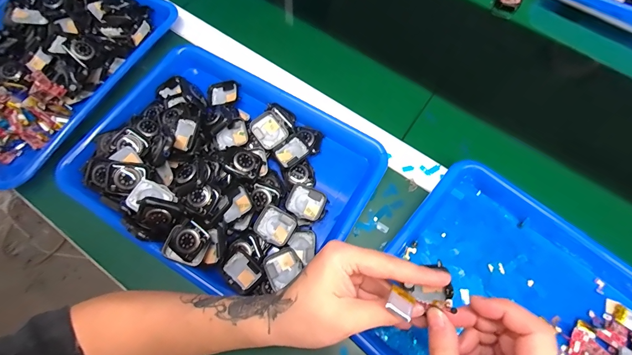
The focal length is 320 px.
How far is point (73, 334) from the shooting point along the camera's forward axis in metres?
0.283

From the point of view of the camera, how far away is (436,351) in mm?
228

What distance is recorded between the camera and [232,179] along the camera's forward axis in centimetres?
36.4

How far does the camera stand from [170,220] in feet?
1.116

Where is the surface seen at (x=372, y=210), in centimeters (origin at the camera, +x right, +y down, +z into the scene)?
(6.9, 4.1, 39.2)

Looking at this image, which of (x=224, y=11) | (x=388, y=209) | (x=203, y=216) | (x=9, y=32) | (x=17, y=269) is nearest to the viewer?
(x=203, y=216)

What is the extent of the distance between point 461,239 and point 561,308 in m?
0.123

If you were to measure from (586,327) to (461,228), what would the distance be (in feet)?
0.504

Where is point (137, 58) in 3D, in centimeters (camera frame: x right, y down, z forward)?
(-24.8, -16.5, 44.3)

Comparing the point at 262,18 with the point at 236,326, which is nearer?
the point at 236,326

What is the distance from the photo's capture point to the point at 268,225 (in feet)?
1.205

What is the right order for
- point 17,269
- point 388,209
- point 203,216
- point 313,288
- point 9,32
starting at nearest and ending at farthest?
1. point 313,288
2. point 203,216
3. point 388,209
4. point 9,32
5. point 17,269

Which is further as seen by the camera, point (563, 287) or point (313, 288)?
point (563, 287)

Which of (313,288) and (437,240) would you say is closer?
(313,288)

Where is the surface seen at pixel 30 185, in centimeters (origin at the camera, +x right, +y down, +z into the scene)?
(-35.9, 1.0, 40.3)

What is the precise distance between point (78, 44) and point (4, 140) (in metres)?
0.152

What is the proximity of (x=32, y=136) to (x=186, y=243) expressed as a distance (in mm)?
258

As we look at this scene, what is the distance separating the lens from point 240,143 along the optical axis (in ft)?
1.292

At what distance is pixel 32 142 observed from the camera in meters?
0.396

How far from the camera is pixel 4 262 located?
1.029 m

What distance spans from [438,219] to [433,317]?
0.159 metres

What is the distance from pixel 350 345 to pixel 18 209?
1.273 m

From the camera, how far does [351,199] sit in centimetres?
38.6
